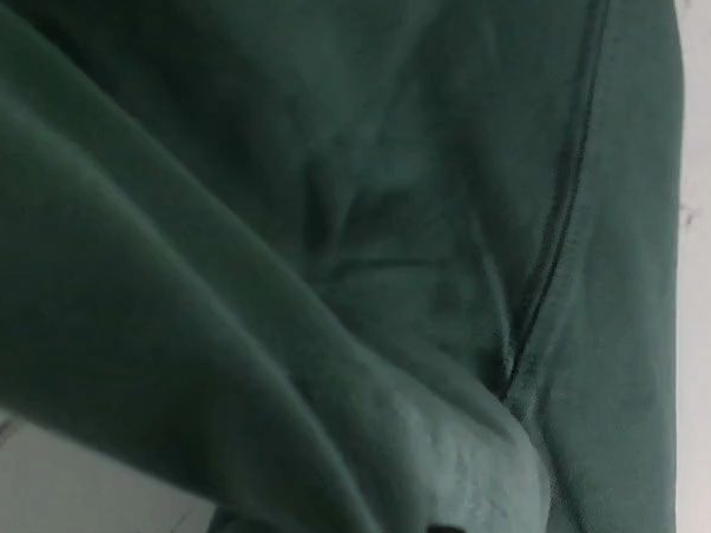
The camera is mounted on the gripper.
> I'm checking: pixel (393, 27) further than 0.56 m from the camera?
No.
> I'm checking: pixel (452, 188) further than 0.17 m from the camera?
Yes.
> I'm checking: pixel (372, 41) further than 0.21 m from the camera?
Yes.
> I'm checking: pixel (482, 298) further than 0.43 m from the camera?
No.
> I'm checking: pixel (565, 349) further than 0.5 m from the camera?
No.
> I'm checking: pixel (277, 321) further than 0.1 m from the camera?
Yes.
